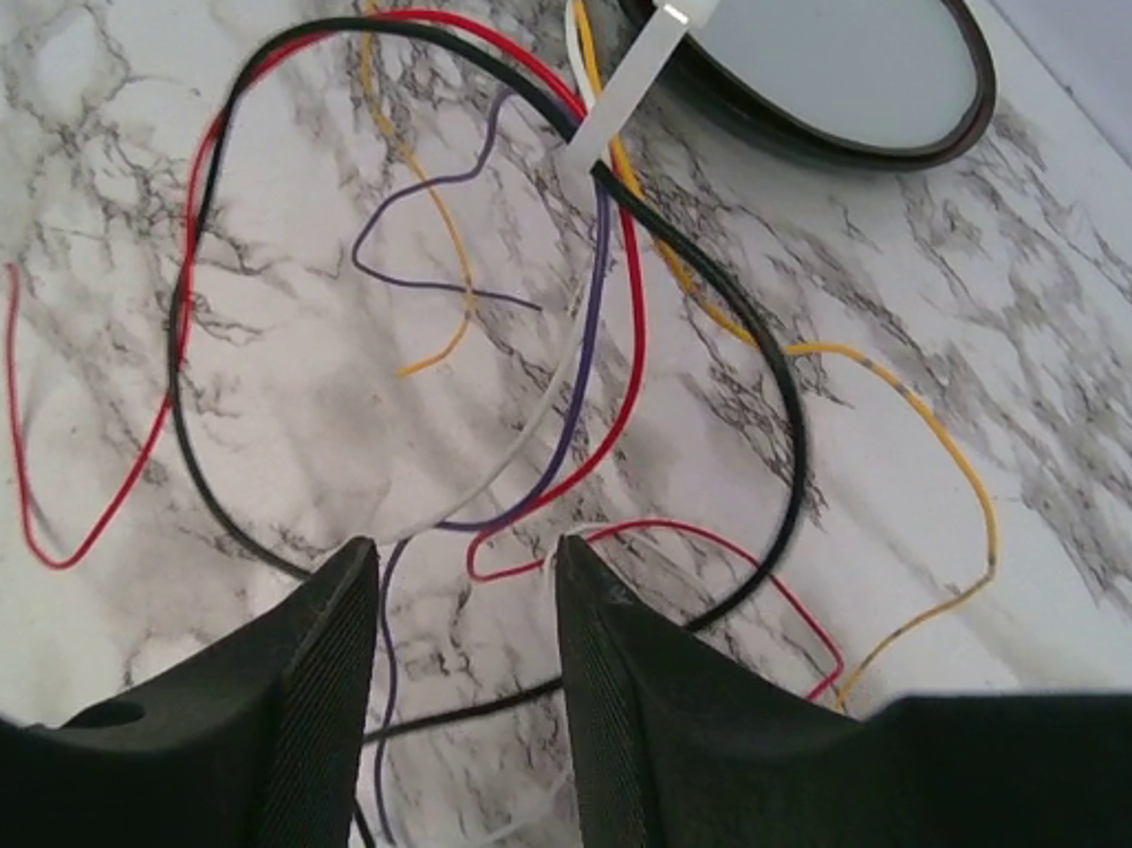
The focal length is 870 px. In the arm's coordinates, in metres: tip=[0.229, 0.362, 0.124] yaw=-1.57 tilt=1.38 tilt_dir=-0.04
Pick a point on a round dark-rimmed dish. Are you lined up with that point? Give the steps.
Round dark-rimmed dish: pixel (705, 82)
Where the gripper would land if it went straight down: (374, 702)
Gap right in the picture ≈ 0.119 m
Gap up in the picture ≈ 0.254 m
Picture right, in the arm's axes = (cos(yaw), sin(yaw)) = (cos(-1.57), sin(-1.57)) = (0.001, -1.000)
Picture up, in the arm's axes = (-sin(yaw), cos(yaw)) = (1.000, 0.001)
Move = gap right · picture right + gap up · picture up = 0.119 · (0.001, -1.000) + 0.254 · (1.000, 0.001) = (0.254, -0.119) m
Goal = tip + move = (0.229, 0.362) + (0.254, -0.119) = (0.483, 0.243) m
Distance to move = √(0.254² + (-0.119)²) = 0.280 m
Lined up (within 0.02 m)? 0.280 ≥ 0.02, so no
